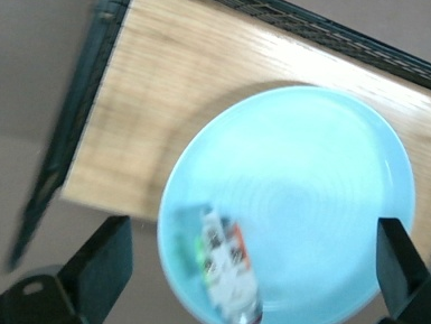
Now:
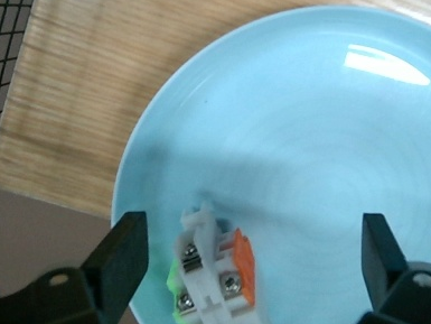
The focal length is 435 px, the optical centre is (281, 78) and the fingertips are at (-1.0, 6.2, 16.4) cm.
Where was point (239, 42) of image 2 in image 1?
[244, 107]
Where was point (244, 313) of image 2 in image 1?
[244, 274]
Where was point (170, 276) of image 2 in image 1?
[199, 252]
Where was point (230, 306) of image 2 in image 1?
[236, 270]
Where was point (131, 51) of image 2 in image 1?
[168, 108]
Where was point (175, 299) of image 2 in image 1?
[201, 267]
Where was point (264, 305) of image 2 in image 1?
[252, 269]
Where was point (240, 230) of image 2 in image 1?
[236, 222]
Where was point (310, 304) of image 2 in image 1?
[276, 269]
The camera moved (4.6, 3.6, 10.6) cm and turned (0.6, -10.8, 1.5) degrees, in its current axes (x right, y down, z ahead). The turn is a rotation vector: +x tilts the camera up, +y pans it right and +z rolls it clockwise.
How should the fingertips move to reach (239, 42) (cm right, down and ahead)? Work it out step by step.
Match in image 1: (244, 107)
Lens distortion: small
Corrected for the turn = (244, 107) rotated by (-0.6, 10.8, -1.5) degrees = (327, 112)
Parallax in x = 327 - 239 = 88 px
Pixels from centre = 327 - 281 = 46 px
Depth = (focal length * move right - pixels from centre * move ahead) / parallax = (435 * 4.6 - 46 * 10.6) / 88 = (2001 - 487.6) / 88 = 1513.4 / 88 = 17.2 cm
Right of the camera = (x - centre x) * depth / focal length = (239 - 281) * 17.2 / 435 = -1.7 cm
Down from the camera = (y - centre y) * depth / focal length = (42 - 78) * 17.2 / 435 = -1.4 cm
From the fingertips = (right, down, depth) - fingertips = (-1.7, -1.4, 17.2) - (-1.0, 6.2, 16.4) = (-0.7, -7.6, 0.8) cm
Is that point where the fingertips would close? no
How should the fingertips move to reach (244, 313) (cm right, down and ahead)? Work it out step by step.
Match in image 1: (244, 274)
Lens distortion: small
Corrected for the turn = (244, 274) rotated by (-0.6, 10.8, -1.5) degrees = (332, 280)
Parallax in x = 332 - 244 = 88 px
Pixels from centre = 332 - 281 = 51 px
Depth = (focal length * move right - pixels from centre * move ahead) / parallax = (435 * 4.6 - 51 * 10.6) / 88 = (2001 - 540.6) / 88 = 1460.4 / 88 = 16.6 cm
Right of the camera = (x - centre x) * depth / focal length = (244 - 281) * 16.6 / 435 = -1.4 cm
Down from the camera = (y - centre y) * depth / focal length = (313 - 78) * 16.6 / 435 = 9.0 cm
From the fingertips = (right, down, depth) - fingertips = (-1.4, 9.0, 16.6) - (-1.0, 6.2, 16.4) = (-0.4, 2.8, 0.2) cm
Is that point where the fingertips would close? no
